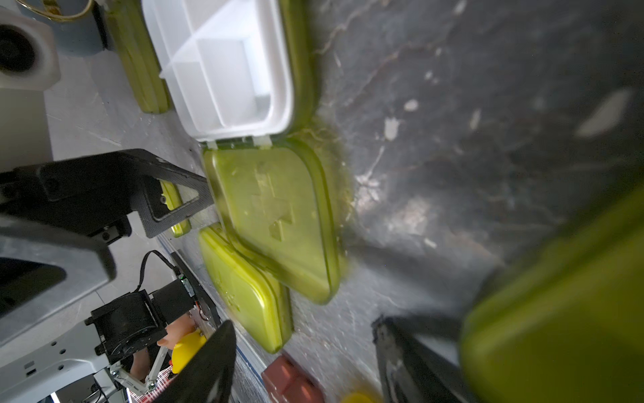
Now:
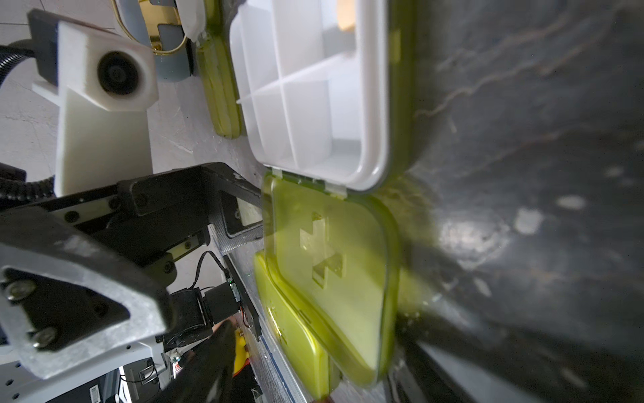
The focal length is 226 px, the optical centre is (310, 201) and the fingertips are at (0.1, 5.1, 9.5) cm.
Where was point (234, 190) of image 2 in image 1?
[159, 174]
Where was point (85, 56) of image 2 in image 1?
out of view
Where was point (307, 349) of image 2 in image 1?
[257, 306]
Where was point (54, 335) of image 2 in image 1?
out of view
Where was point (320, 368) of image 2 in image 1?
[272, 319]
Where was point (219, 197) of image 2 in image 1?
[141, 183]
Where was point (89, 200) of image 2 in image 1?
out of view
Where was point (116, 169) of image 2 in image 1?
[11, 155]
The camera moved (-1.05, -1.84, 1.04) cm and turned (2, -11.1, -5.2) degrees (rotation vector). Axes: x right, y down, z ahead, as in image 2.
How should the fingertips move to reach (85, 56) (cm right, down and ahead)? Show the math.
Match in image 1: out of view, so can't triangulate
Estimated depth ~ 9.5 cm
Right of the camera ~ -9.5 cm
Down from the camera ~ -5.7 cm
From the fingertips = (right, down, depth) - fingertips = (-9.5, -5.7, 9.5) - (0.1, 5.1, 9.5) = (-9.6, -10.8, 0.0) cm
Between the fingers? no
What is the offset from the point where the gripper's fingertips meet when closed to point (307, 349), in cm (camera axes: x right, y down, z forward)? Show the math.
Match in image 1: (257, 306)
Lens distortion: small
With the camera's turn undone = (257, 306) rotated by (-2, 11.1, 5.2) degrees = (292, 309)
Shift in y = 309 - 349 = -40 px
Pixels from centre = 309 - 201 = 108 px
Depth = (focal length * move down - pixels from centre * move ahead) / shift = (226 * (-1.84) - 108 * 1.04) / (-40) = (-415.84 - 112.32) / (-40) = -528.16 / (-40) = 13.2 cm
Right of the camera ~ -0.2 cm
Down from the camera ~ 8.0 cm
From the fingertips = (right, down, depth) - fingertips = (-0.2, 8.0, 13.2) - (0.1, 5.1, 9.5) = (-0.3, 2.9, 3.7) cm
Between the fingers? no
